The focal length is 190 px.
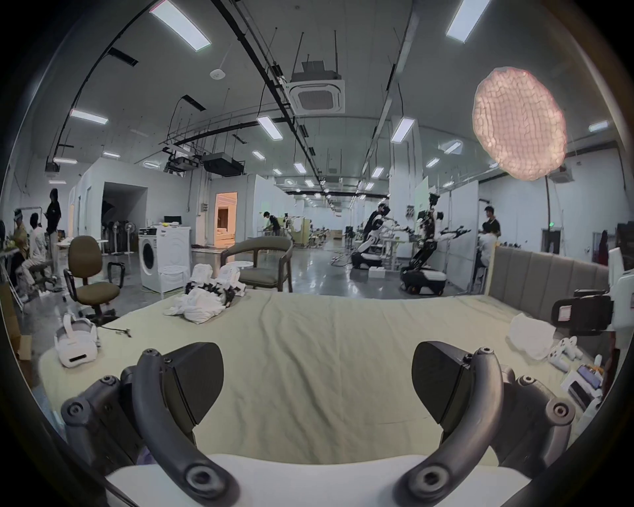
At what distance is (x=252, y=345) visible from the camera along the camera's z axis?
529 millimetres

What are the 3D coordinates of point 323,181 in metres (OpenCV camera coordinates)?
(0.242, -3.152, 7.768)

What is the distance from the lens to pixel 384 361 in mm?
471

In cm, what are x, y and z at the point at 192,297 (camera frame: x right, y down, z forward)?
(-54.1, 18.9, 68.0)

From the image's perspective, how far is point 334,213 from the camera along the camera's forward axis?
769.7 centimetres

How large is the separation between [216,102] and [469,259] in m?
7.555

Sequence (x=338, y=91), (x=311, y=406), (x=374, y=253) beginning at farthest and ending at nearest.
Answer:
(x=374, y=253)
(x=338, y=91)
(x=311, y=406)

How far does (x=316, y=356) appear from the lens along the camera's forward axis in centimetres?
50.1

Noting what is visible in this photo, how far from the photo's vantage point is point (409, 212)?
215.18 inches

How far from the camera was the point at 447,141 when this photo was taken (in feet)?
17.165

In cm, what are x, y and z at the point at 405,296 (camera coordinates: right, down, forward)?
(125.7, 60.6, 245.4)

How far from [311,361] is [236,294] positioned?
0.681m

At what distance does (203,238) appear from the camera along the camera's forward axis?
22.084 ft

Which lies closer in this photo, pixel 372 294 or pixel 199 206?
pixel 372 294

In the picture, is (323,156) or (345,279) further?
(323,156)

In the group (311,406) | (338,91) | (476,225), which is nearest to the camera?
(311,406)

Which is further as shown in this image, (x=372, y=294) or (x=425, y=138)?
(x=425, y=138)

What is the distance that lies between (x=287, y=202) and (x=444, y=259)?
6319 millimetres

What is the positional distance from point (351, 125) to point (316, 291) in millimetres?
6144

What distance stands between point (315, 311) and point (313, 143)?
7.791 meters

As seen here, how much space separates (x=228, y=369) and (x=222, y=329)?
0.225 m

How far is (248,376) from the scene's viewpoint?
389 mm

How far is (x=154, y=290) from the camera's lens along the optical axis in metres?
1.804
